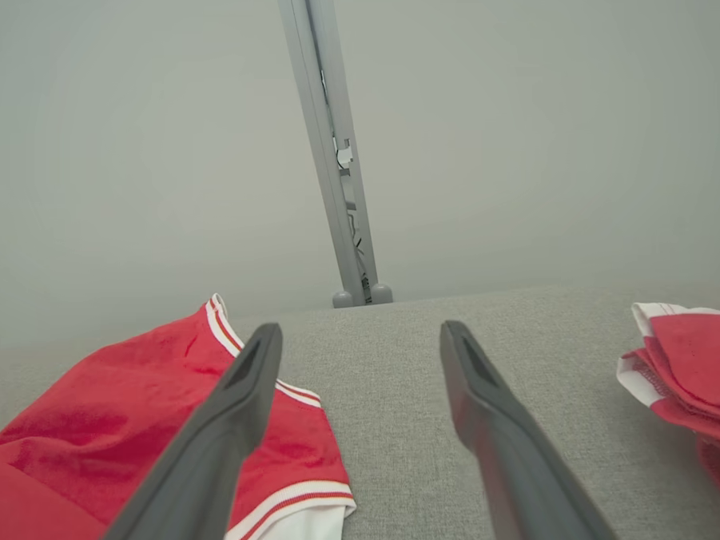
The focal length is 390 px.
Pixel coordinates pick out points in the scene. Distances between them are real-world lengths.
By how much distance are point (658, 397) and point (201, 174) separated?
2.182ft

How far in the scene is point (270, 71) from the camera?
59.6cm

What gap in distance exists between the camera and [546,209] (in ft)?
2.15

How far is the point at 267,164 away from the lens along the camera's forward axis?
65.3 centimetres

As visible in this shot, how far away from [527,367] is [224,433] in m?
0.27

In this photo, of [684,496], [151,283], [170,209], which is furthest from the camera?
[151,283]

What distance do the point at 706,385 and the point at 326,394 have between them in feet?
0.75

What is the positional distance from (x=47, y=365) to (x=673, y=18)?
89.1 centimetres

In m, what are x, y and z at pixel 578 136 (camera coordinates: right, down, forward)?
(0.326, -0.200, 0.606)

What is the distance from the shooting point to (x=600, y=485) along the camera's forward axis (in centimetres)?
19.6

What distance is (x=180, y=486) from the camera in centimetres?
5.9

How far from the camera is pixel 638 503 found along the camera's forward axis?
0.18 meters

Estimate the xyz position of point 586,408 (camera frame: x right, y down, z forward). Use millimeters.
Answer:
(144, 88, 244)

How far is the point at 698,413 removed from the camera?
0.580 feet

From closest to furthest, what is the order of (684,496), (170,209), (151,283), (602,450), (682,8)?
(684,496)
(602,450)
(682,8)
(170,209)
(151,283)

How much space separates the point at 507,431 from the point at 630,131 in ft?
2.25

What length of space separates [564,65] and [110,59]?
0.66 m

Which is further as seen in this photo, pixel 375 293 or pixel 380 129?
pixel 375 293

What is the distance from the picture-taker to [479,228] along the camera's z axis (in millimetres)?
681

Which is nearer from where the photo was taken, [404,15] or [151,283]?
[404,15]

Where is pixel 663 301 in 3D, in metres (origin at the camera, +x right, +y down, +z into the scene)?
(0.276, 0.029, 0.356)

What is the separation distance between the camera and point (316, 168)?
25.69 inches

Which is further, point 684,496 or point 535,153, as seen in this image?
point 535,153
